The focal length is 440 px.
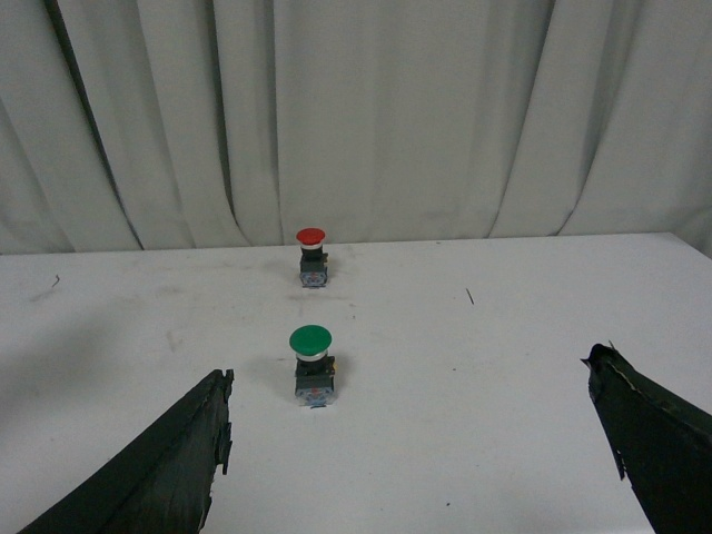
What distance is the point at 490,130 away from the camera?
612mm

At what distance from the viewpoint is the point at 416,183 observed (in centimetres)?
65.1

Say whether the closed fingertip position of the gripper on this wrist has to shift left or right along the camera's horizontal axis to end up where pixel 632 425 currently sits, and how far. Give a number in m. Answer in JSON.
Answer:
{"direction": "right", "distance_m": 0.046}

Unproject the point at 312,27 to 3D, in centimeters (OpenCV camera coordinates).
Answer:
(-5.4, -29.3, 52.6)

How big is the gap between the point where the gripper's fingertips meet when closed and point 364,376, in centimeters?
37.5

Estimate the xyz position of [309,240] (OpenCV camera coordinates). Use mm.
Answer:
(-61, -41, 573)

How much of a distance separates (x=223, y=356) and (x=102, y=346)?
0.148 meters

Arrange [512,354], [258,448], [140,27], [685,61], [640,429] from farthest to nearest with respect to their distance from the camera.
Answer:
[685,61]
[140,27]
[512,354]
[258,448]
[640,429]

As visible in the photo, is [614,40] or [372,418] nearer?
[372,418]

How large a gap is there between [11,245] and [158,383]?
0.440 meters

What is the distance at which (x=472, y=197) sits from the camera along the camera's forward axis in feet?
2.202

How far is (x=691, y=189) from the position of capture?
2.239 ft

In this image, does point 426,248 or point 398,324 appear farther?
point 426,248

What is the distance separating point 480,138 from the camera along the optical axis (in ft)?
2.025

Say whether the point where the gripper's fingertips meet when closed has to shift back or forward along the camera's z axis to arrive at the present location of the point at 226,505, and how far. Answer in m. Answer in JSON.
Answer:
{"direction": "forward", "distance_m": 0.247}

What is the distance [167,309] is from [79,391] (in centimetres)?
14.6

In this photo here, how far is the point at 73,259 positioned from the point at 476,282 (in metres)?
0.616

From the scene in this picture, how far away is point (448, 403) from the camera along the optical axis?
432mm

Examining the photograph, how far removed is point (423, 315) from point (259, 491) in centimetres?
28.3

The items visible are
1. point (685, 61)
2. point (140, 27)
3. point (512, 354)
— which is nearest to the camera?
point (512, 354)

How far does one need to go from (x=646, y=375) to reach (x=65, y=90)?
75.9cm

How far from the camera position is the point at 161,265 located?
2.202 feet

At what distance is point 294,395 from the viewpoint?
1.456 feet

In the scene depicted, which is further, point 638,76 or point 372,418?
point 638,76

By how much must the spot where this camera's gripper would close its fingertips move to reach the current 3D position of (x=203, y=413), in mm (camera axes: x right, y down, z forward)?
(-37, 5, -16)

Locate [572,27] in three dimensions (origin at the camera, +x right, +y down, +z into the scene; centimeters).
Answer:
(26.3, -30.0, 53.6)

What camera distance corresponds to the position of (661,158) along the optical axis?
2.113 ft
